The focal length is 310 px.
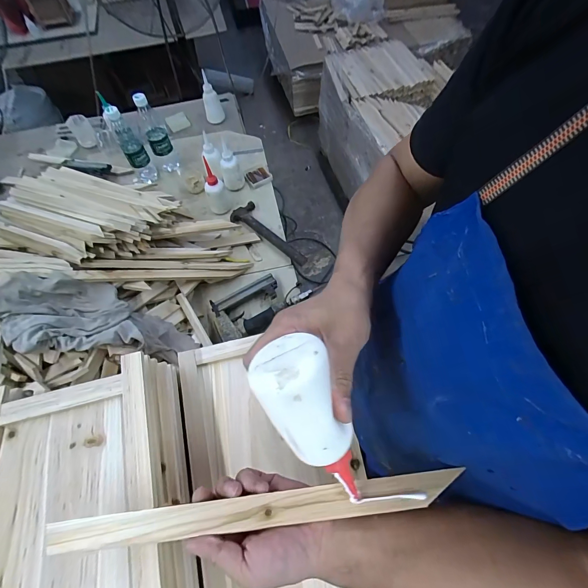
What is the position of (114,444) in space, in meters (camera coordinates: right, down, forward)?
(-0.223, 0.187, 0.387)

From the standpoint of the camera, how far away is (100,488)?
0.363 m

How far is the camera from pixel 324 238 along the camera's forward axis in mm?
1679

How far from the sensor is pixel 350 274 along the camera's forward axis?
0.314 m

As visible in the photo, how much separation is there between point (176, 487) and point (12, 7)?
2370mm

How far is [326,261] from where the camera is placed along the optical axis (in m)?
1.607

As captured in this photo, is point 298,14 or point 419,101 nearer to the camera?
point 419,101

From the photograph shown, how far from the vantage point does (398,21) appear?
5.857ft

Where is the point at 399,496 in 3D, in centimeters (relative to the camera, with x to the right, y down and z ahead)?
(9.9, 18.9, 29.2)

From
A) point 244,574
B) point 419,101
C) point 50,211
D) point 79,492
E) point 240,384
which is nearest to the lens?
point 244,574

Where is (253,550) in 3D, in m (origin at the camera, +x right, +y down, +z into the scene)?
(-0.037, 0.230, 0.280)

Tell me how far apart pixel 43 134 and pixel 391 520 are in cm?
156.6

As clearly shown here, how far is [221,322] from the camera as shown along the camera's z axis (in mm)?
729

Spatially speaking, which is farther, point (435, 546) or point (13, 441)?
point (13, 441)

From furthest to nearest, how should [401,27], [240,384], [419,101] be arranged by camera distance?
[401,27]
[419,101]
[240,384]

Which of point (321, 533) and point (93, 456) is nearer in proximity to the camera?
point (321, 533)

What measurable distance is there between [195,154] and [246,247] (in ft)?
1.537

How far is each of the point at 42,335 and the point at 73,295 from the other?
111 millimetres

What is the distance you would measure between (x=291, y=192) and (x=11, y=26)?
1670 millimetres

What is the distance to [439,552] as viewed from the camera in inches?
10.81

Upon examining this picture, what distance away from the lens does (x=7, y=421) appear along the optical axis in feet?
1.308

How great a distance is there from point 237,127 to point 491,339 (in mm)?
1235

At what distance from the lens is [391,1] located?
1718 mm
